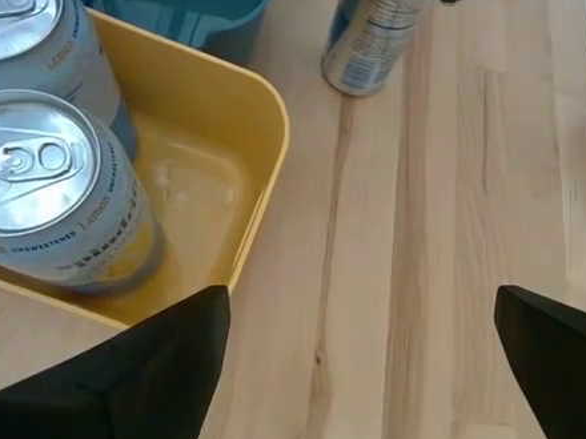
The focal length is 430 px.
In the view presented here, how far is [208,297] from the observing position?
3.88 inches

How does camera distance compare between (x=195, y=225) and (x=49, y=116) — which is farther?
(x=195, y=225)

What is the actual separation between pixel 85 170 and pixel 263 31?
220 millimetres

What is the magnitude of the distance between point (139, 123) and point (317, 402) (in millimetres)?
210

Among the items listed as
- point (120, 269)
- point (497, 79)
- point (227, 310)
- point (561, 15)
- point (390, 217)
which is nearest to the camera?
point (227, 310)

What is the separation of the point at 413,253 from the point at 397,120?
0.104m

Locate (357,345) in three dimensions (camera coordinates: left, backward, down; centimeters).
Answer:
(-4.2, -27.3, 8.1)

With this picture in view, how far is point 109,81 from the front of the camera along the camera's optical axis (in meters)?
0.216

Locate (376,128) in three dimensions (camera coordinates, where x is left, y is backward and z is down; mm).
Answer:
(-63, -322, -68)

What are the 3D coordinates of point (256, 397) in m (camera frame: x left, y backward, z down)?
(0.021, -0.257, 0.106)

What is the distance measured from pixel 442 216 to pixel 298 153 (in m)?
0.114

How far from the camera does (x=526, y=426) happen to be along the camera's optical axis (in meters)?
0.271

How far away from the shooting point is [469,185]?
0.319m

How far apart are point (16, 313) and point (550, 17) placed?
0.480 metres

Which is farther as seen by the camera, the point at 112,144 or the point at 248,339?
the point at 248,339

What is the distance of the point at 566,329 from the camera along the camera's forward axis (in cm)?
7.9

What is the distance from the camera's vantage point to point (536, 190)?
1.068 feet

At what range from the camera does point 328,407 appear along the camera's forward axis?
0.260 metres

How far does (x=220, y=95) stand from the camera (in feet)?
0.809

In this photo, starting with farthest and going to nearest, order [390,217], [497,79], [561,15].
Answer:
[561,15] > [497,79] > [390,217]

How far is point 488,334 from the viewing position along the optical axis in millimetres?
286

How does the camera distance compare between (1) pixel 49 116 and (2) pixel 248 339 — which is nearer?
(1) pixel 49 116

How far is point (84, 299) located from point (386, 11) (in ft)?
0.807
